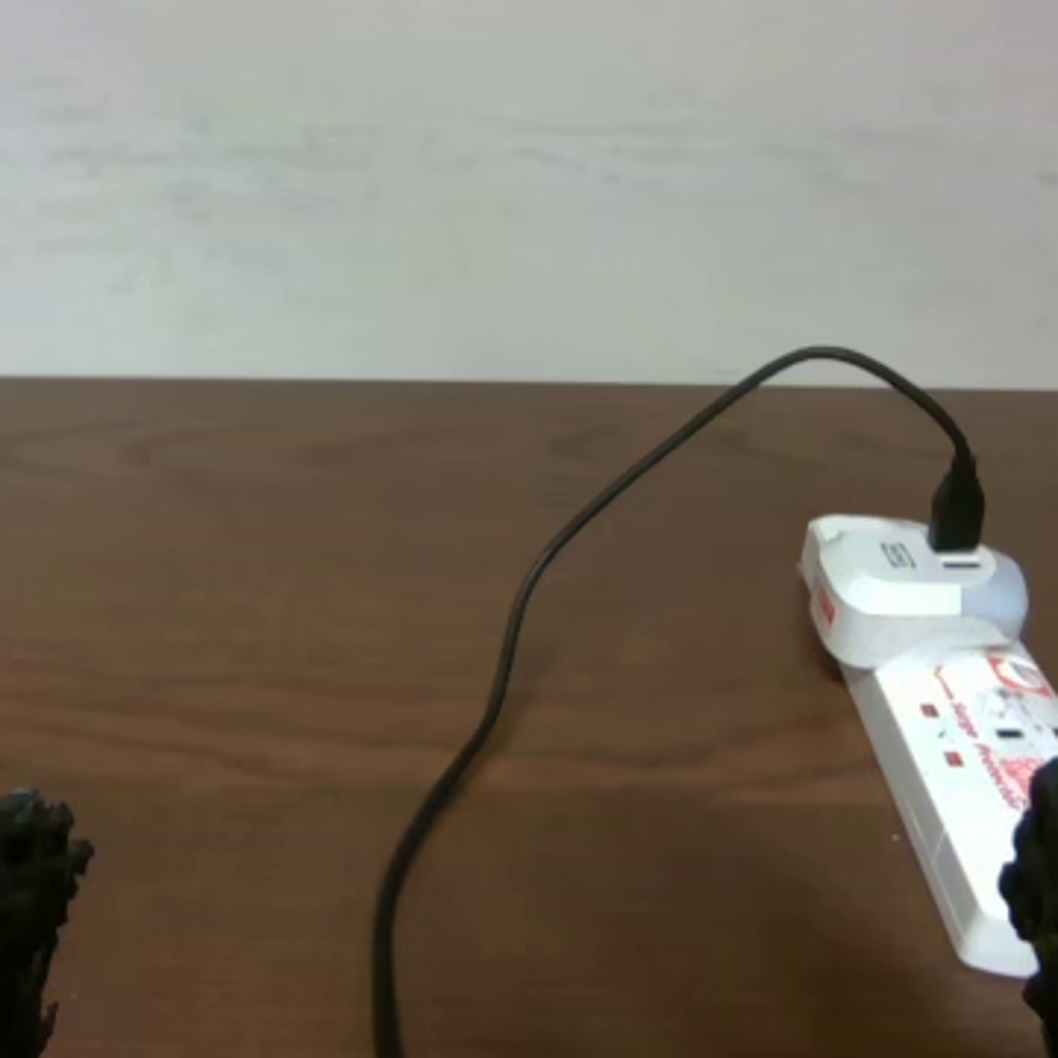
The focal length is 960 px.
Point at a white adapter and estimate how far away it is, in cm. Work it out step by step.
Location: (921, 612)
Opposite edges: (882, 764), (1052, 690)
Size in the image = √((1052 − 882)² + (764 − 690)²) = 185 px
Actual size ≈ 6.0 cm
Depth = focal length × actual size ÷ size in the image = 960 × 6.0 ÷ 185 = 31.1 cm
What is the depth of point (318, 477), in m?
0.51
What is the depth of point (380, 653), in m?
0.38
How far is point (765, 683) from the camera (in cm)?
36.3
